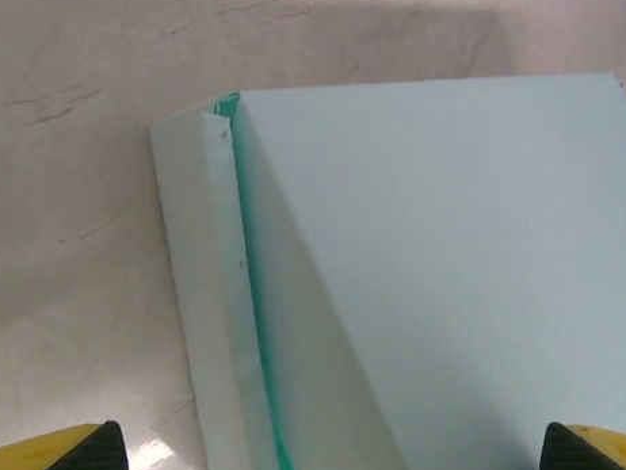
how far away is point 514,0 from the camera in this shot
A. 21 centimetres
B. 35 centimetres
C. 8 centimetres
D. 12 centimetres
A.
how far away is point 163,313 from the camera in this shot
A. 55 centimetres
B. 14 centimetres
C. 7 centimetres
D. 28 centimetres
B.
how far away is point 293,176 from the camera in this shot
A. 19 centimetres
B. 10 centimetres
B.
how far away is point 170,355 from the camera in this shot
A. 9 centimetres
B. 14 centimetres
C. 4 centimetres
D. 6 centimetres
B.
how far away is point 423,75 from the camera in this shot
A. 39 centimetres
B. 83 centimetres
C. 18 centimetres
C.
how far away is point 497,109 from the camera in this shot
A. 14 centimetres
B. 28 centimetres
A.
